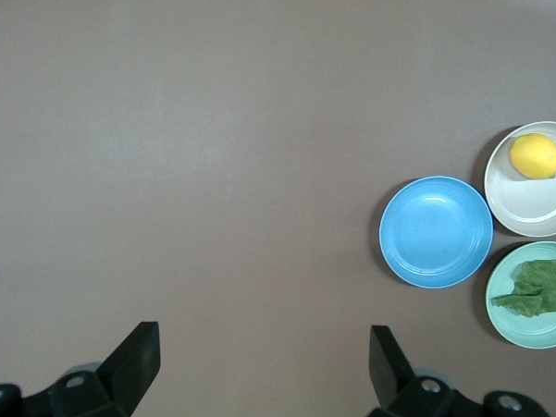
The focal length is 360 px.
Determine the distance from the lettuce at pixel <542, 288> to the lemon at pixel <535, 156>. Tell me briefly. Around 24.5 cm.
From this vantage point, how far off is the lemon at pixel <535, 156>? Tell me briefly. Looks like 55.1 cm.
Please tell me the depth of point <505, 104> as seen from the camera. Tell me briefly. 60.8 cm, roughly.
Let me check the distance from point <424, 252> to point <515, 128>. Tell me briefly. Best guess: 27.0 cm.
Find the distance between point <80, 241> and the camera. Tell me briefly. It's 66.2 cm away.
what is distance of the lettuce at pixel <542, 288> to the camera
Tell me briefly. Looks like 62.1 cm.
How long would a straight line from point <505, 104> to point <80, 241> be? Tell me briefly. Somewhere around 79.6 cm.
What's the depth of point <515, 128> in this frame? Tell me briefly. Point <515, 128> sits about 61.3 cm away.
